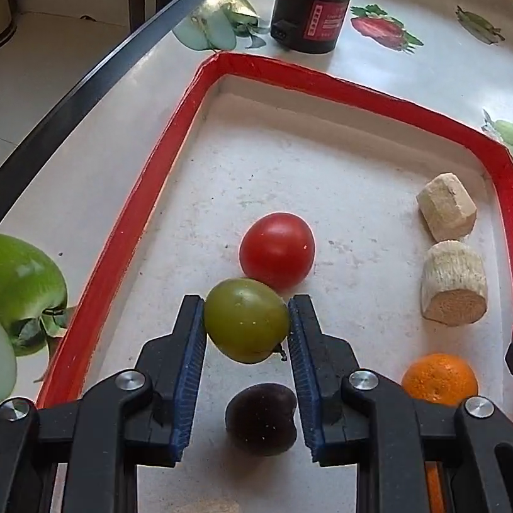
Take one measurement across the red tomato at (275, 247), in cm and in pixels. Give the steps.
True span: about 3.1 cm
Edges: (246, 232), (311, 267)
Apparent span = sqrt((311 - 246)^2 + (267 - 232)^2) = 74 px
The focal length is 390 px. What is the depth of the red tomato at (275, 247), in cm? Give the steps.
Distance from the camera = focal length * true span / apparent span = 390 * 3.1 / 74 = 16.3 cm
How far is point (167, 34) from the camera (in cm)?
23.7
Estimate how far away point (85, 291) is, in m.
0.127
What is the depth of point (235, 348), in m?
0.110
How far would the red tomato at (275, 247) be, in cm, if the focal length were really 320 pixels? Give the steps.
Distance from the camera = focal length * true span / apparent span = 320 * 3.1 / 74 = 13.4 cm
